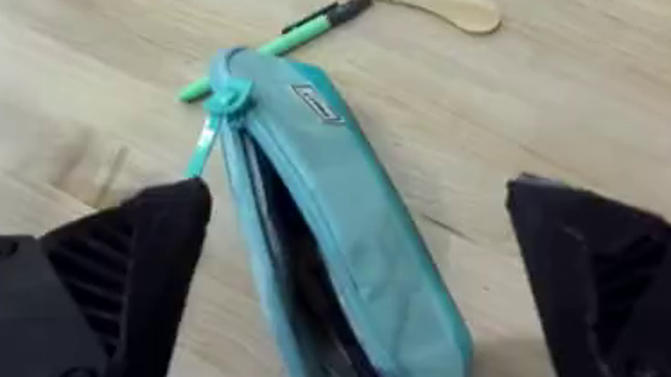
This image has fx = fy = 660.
- Less than 200 mm from the camera: is that where the surface at <601, 189> is? True or false?
= false
- Less than 900 mm between the lens and the green pen? True or false?
= true
- Locate the bag and estimate the distance from the camera (millimetres).
= <338, 255>, 313 mm
